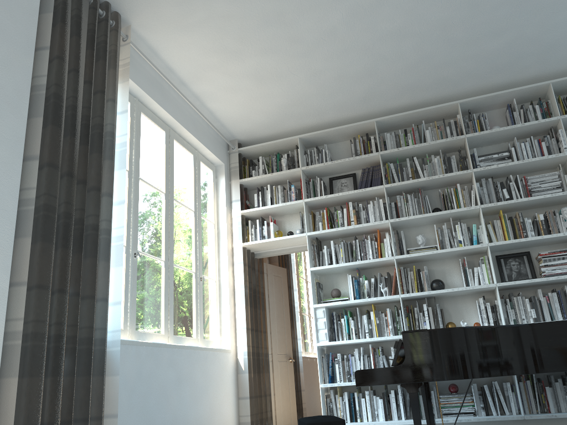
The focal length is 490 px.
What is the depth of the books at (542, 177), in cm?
465.6
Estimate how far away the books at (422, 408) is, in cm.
443.6
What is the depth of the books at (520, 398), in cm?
421.9
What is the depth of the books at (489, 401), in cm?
427.4
